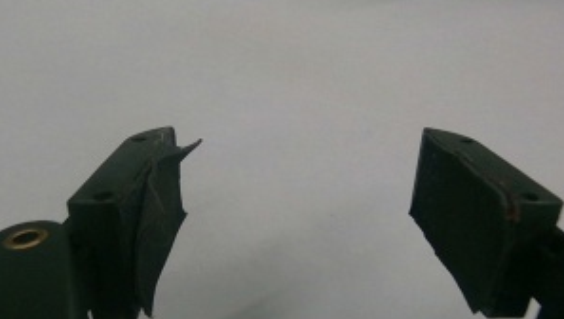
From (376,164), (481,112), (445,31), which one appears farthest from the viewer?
(445,31)

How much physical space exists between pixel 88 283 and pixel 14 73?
153 mm

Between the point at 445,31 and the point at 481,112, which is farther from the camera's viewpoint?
the point at 445,31

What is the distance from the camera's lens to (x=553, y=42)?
26.5 centimetres

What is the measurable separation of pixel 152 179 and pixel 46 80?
0.433 ft

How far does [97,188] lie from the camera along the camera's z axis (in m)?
0.077

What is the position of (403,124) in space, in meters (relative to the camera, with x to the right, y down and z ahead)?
(0.057, -0.016, 0.197)

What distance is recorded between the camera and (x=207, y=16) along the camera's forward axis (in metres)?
0.233

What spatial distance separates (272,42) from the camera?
22.5cm

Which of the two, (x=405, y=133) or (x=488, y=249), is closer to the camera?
(x=488, y=249)

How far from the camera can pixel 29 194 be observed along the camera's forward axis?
147mm

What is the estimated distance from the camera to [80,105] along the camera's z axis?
17.8 centimetres

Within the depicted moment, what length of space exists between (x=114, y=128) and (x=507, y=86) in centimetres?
20.3

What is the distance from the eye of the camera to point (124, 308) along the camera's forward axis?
78 millimetres

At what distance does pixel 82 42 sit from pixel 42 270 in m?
0.171

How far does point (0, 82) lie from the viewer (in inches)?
7.10

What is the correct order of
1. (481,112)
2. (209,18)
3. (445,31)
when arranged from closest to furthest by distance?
(481,112)
(209,18)
(445,31)

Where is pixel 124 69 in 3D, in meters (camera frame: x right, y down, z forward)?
(-0.074, -0.042, 0.196)

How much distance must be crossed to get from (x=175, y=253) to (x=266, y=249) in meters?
0.032

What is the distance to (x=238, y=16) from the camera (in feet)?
0.776

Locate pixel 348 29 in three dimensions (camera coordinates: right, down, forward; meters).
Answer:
(0.038, -0.075, 0.243)

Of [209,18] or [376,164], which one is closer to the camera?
[376,164]

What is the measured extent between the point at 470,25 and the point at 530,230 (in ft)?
0.733
